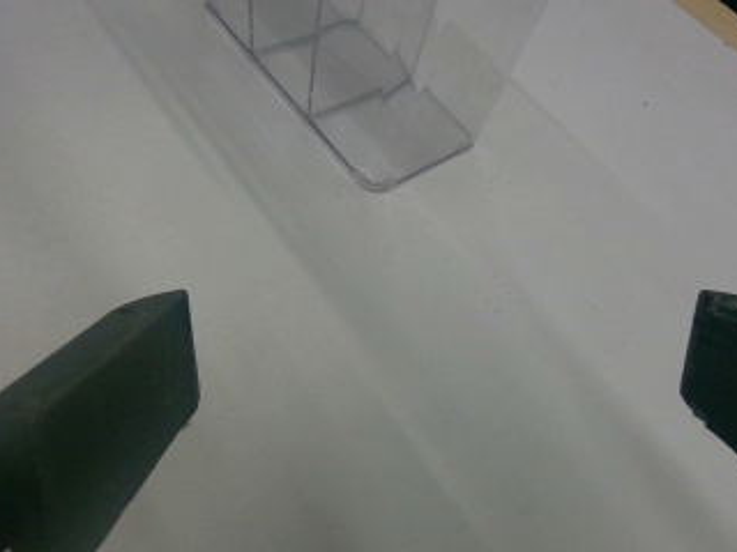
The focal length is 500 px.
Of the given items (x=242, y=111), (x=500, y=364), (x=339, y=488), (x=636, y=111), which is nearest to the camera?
(x=339, y=488)

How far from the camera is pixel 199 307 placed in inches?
6.02

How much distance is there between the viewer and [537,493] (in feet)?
0.47

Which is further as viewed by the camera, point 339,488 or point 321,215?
point 321,215

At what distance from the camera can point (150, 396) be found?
2.96 inches

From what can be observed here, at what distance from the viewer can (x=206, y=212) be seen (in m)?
0.17

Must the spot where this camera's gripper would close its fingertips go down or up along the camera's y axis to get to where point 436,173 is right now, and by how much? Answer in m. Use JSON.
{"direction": "up", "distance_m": 0.047}

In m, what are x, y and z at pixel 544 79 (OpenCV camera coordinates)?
(0.086, -0.096, 0.240)

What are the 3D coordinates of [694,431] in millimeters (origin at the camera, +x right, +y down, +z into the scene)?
(109, 52, 162)

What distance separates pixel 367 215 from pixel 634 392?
0.362 ft

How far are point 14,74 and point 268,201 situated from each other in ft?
0.34

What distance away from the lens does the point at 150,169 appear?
0.570 feet

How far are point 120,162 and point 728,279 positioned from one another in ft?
0.78

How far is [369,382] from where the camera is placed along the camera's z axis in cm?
15.1

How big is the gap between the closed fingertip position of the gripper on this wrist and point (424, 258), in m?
0.07

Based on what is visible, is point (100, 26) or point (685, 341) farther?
point (100, 26)

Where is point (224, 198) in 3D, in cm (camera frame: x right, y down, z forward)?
(-4.9, -2.6, 17.3)

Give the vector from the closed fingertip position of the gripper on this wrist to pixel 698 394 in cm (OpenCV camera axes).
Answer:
(4.0, 1.3, -3.2)

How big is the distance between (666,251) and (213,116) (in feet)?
0.61

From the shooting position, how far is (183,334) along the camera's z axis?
8.4 centimetres

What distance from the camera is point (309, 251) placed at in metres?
0.17

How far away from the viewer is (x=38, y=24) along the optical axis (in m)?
0.20

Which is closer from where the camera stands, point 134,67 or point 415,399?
point 415,399

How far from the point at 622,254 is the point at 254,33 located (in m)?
0.17

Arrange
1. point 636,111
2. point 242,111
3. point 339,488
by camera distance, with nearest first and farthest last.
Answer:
point 339,488 → point 242,111 → point 636,111

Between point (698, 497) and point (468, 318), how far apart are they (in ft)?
0.30

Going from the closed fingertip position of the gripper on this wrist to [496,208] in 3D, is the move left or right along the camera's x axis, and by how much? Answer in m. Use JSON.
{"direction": "right", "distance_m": 0.036}
